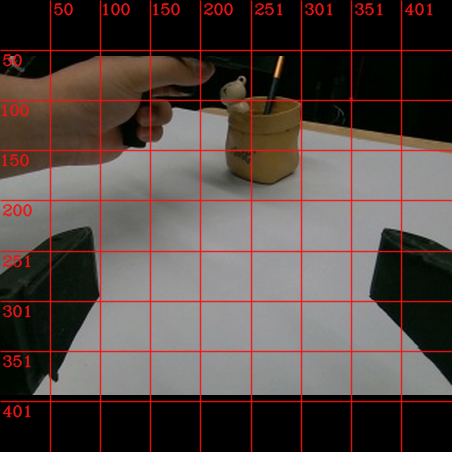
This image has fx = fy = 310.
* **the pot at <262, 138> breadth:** 7.5 cm
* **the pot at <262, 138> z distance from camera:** 32.1 cm
